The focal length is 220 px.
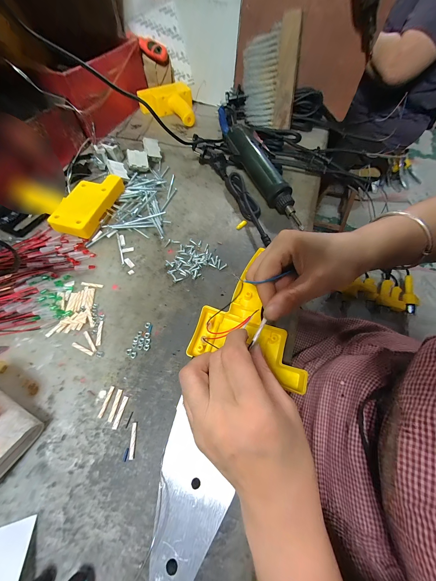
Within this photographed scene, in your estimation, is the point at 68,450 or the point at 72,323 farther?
the point at 72,323

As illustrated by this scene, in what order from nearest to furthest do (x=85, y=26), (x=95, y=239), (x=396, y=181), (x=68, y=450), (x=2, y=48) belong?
(x=68, y=450), (x=95, y=239), (x=2, y=48), (x=85, y=26), (x=396, y=181)

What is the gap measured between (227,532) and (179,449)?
7.2cm

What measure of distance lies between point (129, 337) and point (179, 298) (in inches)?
3.06

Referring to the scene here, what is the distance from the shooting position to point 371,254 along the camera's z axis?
18.8 centimetres

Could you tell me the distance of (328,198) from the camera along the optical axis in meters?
1.537

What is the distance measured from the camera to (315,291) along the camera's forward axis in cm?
18.3

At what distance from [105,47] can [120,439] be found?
84.3 centimetres

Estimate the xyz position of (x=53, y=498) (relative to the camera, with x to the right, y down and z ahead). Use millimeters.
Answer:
(-145, 183, 191)

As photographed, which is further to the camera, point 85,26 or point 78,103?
point 85,26

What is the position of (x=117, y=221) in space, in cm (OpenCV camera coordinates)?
(-16.9, -11.6, 36.3)

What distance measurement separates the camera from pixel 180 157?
1.532ft

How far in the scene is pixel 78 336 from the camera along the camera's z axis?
264 millimetres

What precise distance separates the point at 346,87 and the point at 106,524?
884mm

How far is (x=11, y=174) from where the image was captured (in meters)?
0.381

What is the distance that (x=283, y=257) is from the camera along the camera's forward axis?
0.625ft

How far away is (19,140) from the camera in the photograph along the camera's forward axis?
1.288 feet

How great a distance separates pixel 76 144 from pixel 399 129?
3.556 ft

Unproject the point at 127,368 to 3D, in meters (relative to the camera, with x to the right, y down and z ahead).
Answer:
(-0.103, 0.089, 0.246)

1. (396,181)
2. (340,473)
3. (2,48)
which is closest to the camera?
(340,473)

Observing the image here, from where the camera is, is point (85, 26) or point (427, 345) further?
point (85, 26)

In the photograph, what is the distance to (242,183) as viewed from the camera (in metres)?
0.391

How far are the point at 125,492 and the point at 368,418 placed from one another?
0.925 feet
